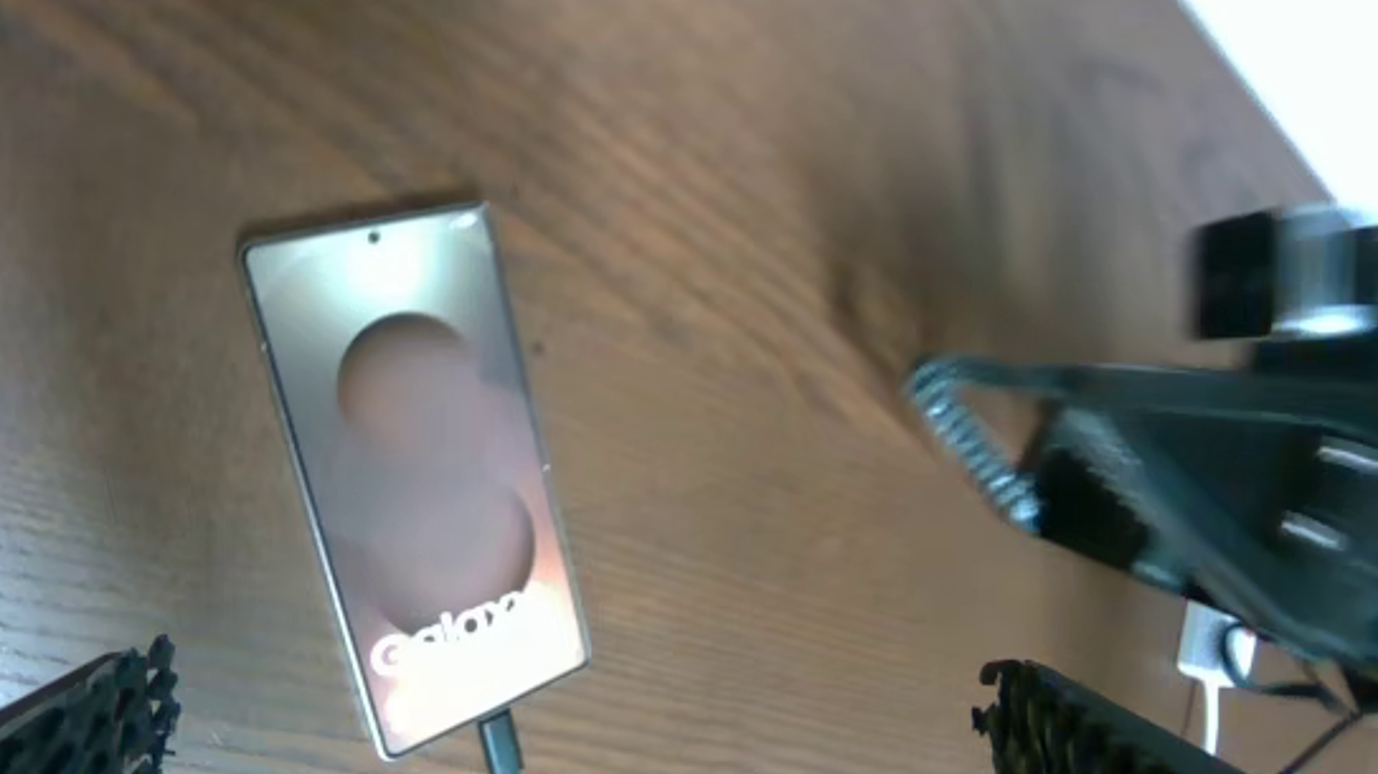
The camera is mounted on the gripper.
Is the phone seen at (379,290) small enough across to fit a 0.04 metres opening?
No.
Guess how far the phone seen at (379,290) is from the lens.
24.5 centimetres.
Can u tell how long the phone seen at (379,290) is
15.9 centimetres.
